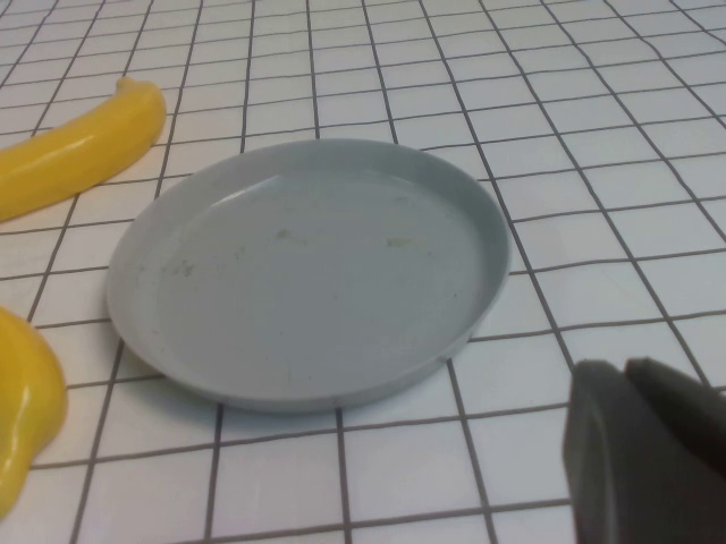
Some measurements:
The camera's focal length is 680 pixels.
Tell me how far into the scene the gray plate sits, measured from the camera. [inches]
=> 13.0 inches from the camera.
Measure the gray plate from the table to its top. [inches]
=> Its top is 0.7 inches up.
